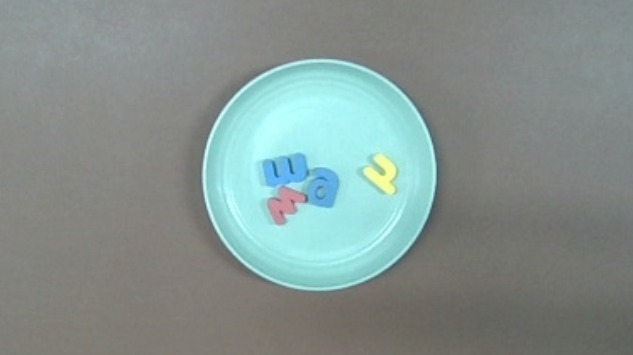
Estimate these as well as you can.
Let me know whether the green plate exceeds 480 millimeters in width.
No

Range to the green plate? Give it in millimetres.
572 millimeters

